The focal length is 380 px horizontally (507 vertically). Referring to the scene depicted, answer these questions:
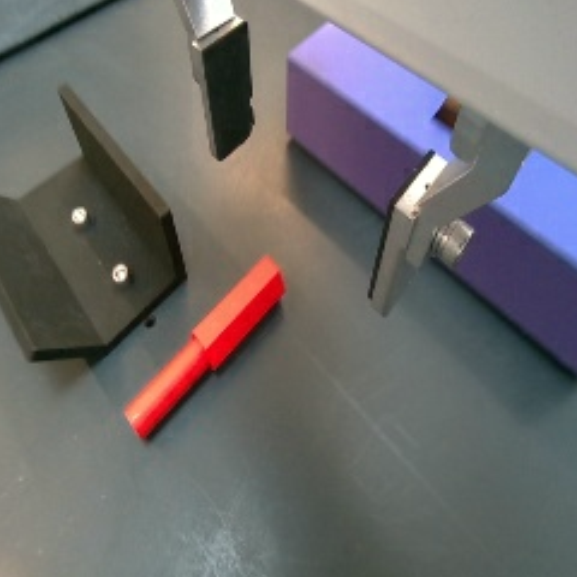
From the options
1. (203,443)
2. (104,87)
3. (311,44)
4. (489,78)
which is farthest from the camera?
(104,87)

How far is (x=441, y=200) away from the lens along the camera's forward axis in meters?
0.10

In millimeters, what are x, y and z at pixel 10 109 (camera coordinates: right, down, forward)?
(-232, -112, 304)

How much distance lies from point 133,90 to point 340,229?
20.6cm

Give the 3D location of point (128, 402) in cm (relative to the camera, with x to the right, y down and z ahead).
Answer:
(-8.7, 4.7, 20.3)

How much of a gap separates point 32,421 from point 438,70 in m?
0.23

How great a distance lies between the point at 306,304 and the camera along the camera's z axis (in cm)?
23.2

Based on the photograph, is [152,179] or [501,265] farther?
[152,179]

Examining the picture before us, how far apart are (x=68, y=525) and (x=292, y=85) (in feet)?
0.78

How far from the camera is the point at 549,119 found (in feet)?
0.19

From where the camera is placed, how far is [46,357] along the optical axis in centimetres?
18.1

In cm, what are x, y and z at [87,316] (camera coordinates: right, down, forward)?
(-11.7, 1.2, 21.6)

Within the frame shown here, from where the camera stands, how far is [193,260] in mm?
244

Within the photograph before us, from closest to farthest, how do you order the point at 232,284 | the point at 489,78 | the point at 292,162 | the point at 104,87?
the point at 489,78 < the point at 232,284 < the point at 292,162 < the point at 104,87

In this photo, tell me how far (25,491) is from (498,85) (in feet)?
0.75

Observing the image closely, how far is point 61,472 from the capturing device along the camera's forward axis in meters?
0.19

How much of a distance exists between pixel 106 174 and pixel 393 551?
23.3cm

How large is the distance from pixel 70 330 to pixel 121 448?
0.06 metres

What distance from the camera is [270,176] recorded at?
0.911 ft

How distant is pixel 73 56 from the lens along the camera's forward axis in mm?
339

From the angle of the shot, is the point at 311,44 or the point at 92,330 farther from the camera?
the point at 311,44

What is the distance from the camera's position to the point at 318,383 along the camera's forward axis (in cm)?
21.0

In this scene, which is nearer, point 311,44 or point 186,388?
point 186,388
